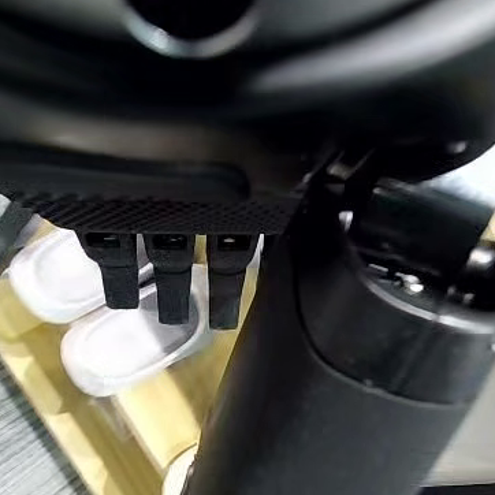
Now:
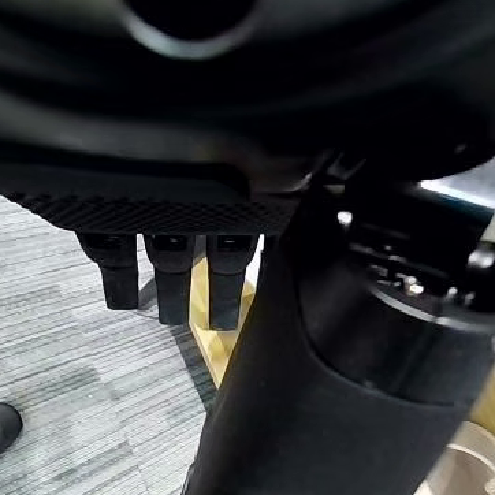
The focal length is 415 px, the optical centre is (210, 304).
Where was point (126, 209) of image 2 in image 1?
on the gripper
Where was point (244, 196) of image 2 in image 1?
on the gripper
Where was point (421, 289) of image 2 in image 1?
on the gripper
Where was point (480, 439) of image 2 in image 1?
hidden
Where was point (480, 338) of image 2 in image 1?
on the gripper
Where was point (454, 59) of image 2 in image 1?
on the gripper
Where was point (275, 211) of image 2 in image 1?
on the gripper
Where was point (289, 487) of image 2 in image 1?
on the gripper
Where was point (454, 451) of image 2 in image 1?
hidden
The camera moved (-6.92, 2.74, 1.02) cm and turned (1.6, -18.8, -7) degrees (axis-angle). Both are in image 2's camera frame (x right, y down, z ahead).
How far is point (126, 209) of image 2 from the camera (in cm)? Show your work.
Same point in image 1: it moves with the camera, so can't triangulate
Depth by eye ≈ 7.7 cm
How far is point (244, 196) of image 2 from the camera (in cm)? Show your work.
Same point in image 1: it moves with the camera, so can't triangulate
Depth by eye ≈ 6.0 cm
